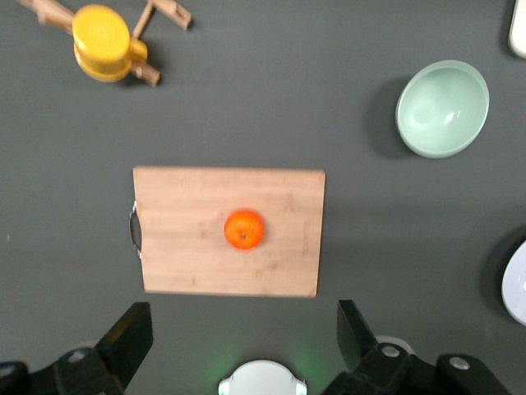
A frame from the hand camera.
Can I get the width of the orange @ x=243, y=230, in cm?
6.6 cm
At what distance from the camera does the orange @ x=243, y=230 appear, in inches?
20.3 in
